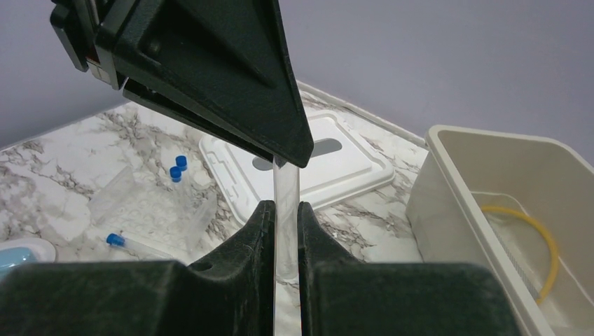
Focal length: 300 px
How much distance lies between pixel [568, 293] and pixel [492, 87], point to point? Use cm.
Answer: Close to 33.4 cm.
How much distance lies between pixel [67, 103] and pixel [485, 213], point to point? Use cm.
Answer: Close to 73.7 cm.
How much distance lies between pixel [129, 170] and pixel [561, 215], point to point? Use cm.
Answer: Close to 59.7 cm.
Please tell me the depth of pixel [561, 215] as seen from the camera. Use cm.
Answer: About 40.7 cm.
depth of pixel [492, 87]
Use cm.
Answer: Around 52.7 cm.
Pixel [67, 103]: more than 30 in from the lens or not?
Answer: No
